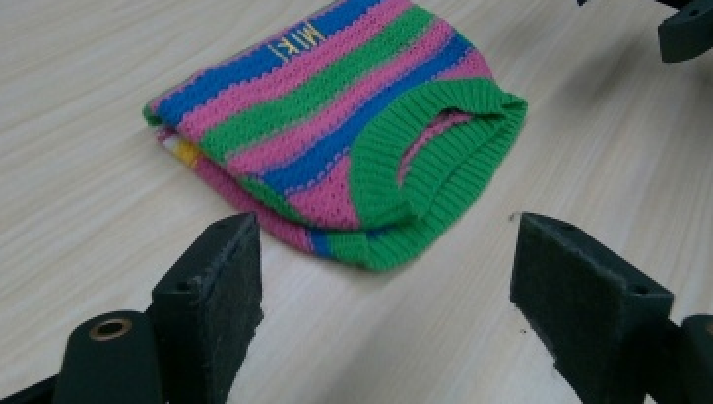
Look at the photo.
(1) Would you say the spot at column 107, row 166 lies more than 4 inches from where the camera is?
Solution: Yep
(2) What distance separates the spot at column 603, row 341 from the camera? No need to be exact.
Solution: Roughly 3 inches
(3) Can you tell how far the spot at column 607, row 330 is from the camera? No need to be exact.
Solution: Roughly 3 inches
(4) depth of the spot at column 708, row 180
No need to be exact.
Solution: Roughly 9 inches
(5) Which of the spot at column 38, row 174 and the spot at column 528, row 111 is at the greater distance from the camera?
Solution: The spot at column 528, row 111
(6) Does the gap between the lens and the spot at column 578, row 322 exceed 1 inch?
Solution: Yep
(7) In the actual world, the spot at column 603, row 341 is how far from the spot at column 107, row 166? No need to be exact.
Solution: Roughly 8 inches
